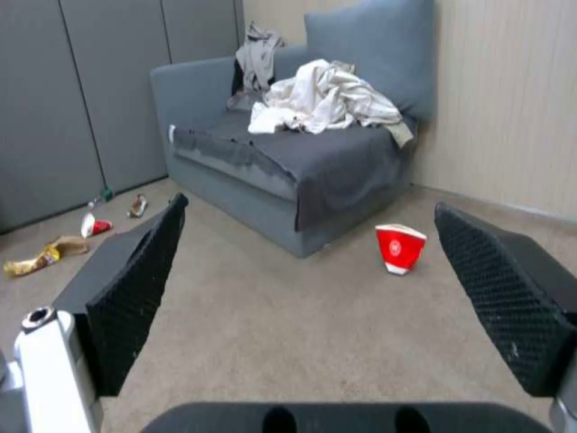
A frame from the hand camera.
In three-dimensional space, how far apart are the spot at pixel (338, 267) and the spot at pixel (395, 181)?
Around 46.1 centimetres.

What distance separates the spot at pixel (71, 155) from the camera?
Approximately 164.0 centimetres.

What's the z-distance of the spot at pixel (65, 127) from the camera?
Looks like 159.1 centimetres.

